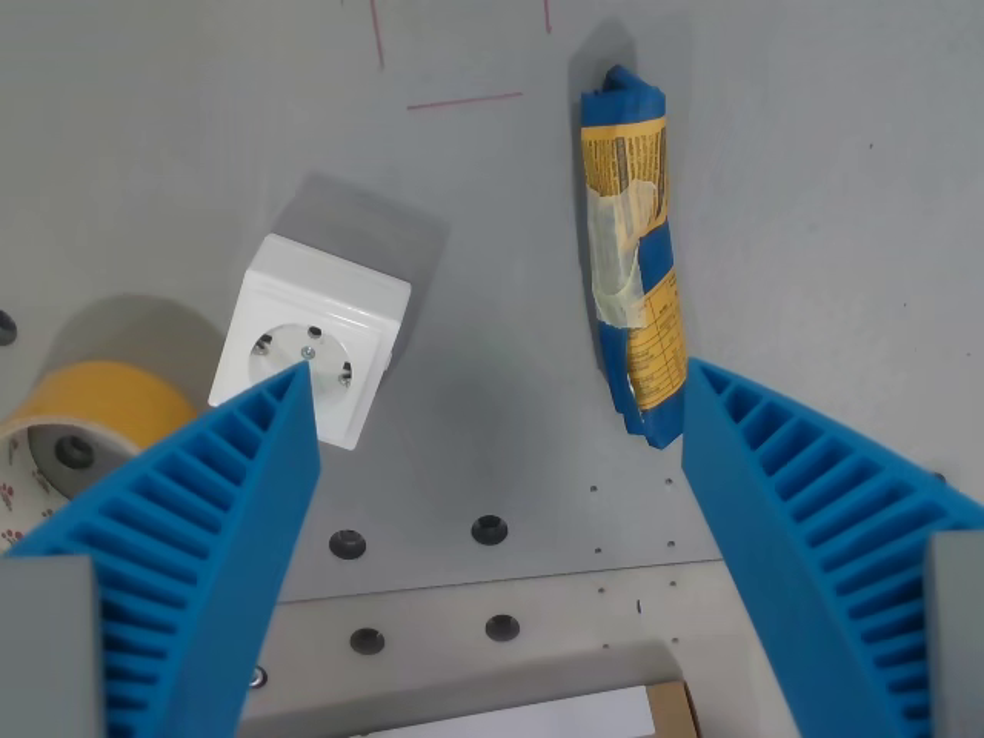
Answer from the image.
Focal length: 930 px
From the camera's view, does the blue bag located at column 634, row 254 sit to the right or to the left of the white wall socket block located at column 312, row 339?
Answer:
right
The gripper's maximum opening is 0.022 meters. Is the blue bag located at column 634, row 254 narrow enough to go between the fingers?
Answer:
No
